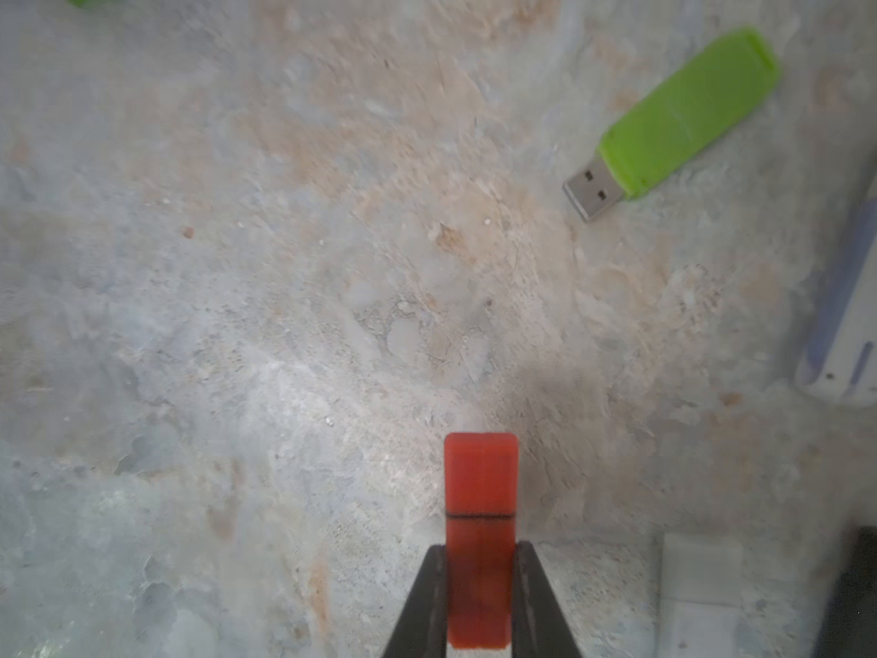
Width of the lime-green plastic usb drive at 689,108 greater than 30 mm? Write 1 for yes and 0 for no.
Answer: 0
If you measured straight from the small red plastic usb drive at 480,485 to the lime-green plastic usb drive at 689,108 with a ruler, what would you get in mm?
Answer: The distance of the small red plastic usb drive at 480,485 from the lime-green plastic usb drive at 689,108 is about 102 mm.
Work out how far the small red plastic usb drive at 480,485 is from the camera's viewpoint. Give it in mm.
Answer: In this image, the depth of the small red plastic usb drive at 480,485 is roughly 83 mm.
